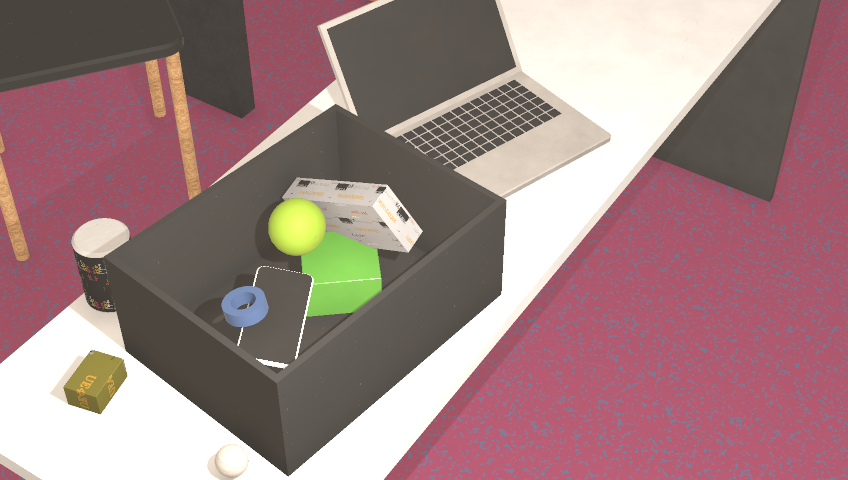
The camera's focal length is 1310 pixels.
Query: Compared with the spot at column 321, row 238, is the spot at column 843, row 207 closer to the camera?
Result: no
Query: Which is closer: the box at column 341, row 275, the spot at column 26, row 226? Answer in a sentence.
Result: The box at column 341, row 275 is closer.
Query: Which one is farther, camera-wise: the spot at column 168, row 115 or the spot at column 293, row 200? Answer in a sentence.
Result: That's the spot at column 168, row 115.
Query: What's the depth to the ball at column 231, row 460? Tell me briefly.
Result: About 1.52 metres from the camera.
Query: I wonder if the spot at column 699, row 359 is further away from the camera than the spot at column 157, row 296.
Result: yes
